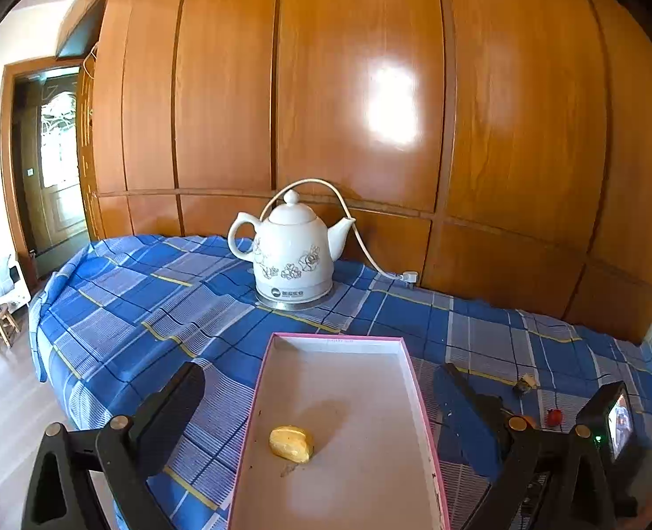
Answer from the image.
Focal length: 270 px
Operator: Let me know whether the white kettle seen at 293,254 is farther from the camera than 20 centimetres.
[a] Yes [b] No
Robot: a
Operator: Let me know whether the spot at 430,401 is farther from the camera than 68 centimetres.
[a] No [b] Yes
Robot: a
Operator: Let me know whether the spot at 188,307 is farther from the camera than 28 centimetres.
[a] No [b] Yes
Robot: b
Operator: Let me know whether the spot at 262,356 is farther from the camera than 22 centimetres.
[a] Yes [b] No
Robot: a
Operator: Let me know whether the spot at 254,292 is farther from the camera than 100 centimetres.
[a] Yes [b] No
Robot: b
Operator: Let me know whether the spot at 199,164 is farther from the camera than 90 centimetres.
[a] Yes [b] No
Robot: b
